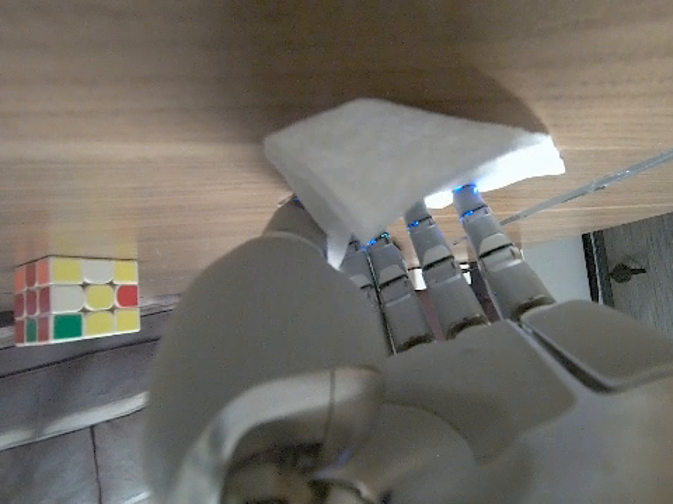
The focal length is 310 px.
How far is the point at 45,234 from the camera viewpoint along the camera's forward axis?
0.649 ft

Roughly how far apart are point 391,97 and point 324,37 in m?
0.024

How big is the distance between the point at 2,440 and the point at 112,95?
86.5 cm

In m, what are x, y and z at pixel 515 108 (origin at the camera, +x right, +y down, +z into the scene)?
(0.060, -0.044, 0.099)

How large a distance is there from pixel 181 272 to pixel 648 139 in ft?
1.381

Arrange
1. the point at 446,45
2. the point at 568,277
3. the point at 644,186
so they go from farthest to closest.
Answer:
the point at 568,277 → the point at 644,186 → the point at 446,45

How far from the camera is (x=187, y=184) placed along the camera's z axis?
0.143 meters

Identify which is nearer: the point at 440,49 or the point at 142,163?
the point at 440,49

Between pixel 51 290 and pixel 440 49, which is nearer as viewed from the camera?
pixel 440 49

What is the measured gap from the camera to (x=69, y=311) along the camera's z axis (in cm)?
25.4

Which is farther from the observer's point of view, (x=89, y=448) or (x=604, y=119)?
(x=89, y=448)

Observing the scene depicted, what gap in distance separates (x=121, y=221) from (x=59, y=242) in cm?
6.3

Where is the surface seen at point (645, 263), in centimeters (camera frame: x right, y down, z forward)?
(152.9, 5.3, 137.1)

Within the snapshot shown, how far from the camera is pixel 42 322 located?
9.85 inches

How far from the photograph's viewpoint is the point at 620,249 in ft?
4.896

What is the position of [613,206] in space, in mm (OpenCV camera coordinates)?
(252, -38, 257)

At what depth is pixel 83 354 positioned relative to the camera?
0.667 m

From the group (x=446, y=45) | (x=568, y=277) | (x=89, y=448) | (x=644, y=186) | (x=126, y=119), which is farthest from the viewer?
(x=568, y=277)

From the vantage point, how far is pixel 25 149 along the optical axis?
110 mm

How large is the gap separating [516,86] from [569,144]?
0.207ft

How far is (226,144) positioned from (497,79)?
8.8cm

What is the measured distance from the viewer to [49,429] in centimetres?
63.6

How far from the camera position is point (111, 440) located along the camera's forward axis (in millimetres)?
627
